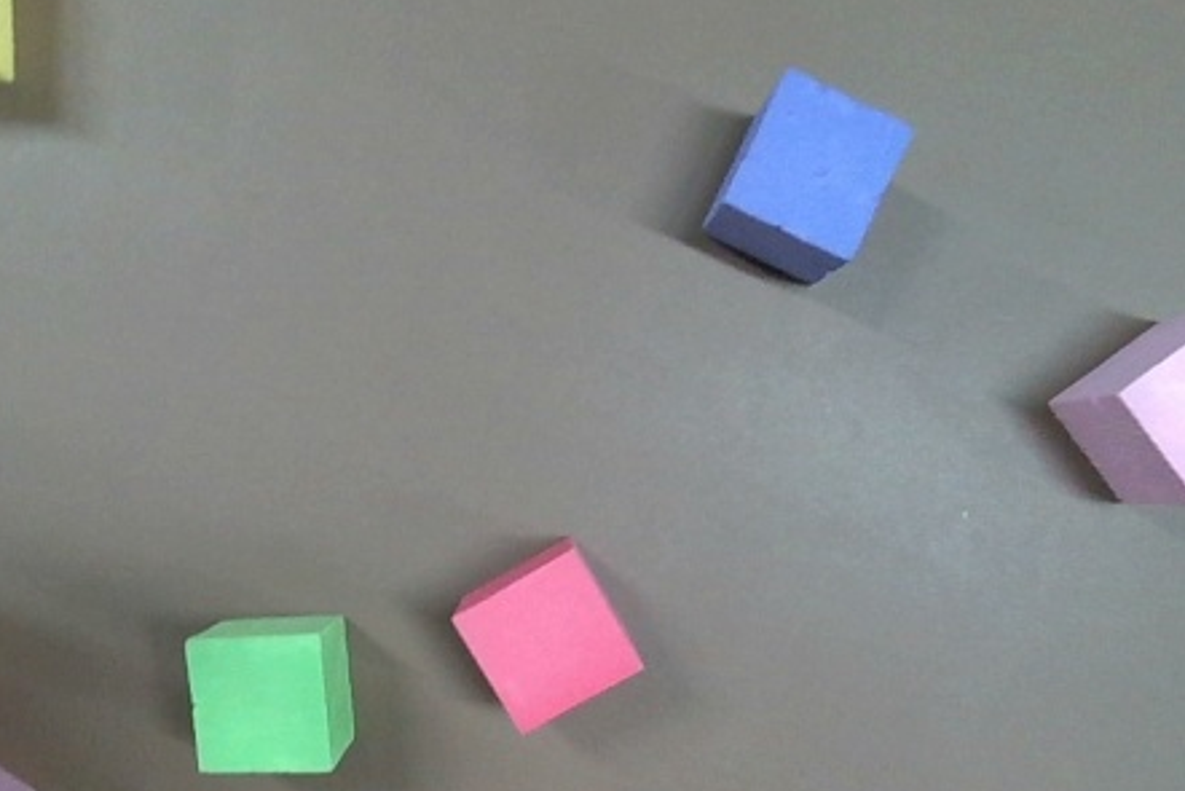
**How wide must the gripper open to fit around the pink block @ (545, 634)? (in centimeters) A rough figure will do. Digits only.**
6

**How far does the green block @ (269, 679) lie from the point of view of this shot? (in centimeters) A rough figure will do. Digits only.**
44

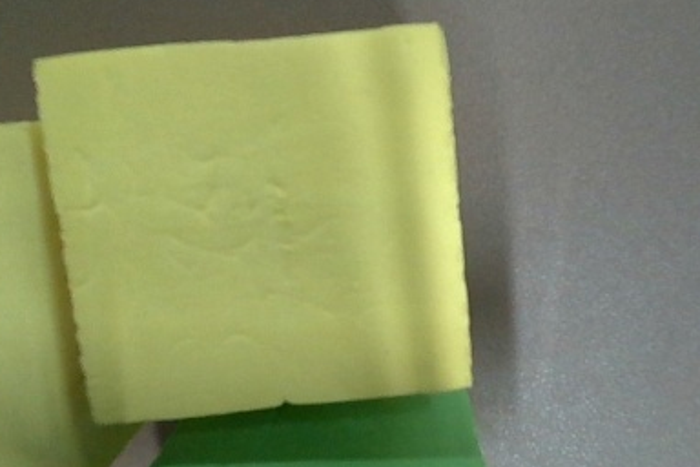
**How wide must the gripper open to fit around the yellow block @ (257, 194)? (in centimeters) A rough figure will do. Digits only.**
6

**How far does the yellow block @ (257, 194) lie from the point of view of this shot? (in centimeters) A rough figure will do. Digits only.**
11

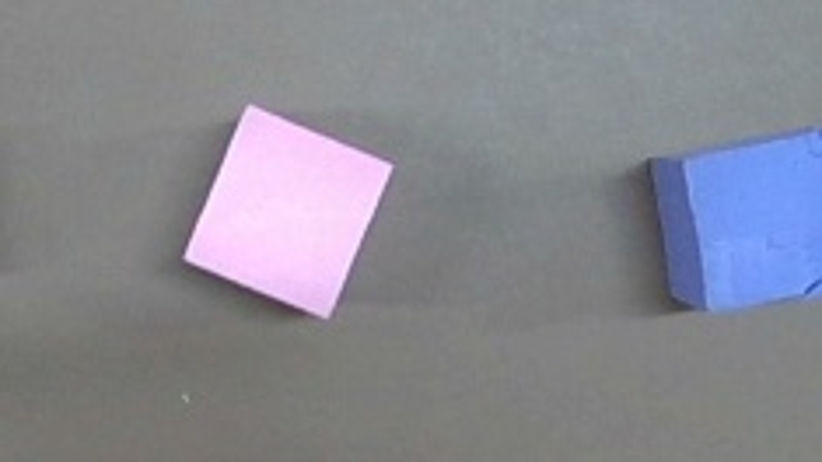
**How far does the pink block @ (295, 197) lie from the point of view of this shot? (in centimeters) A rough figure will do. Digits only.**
50

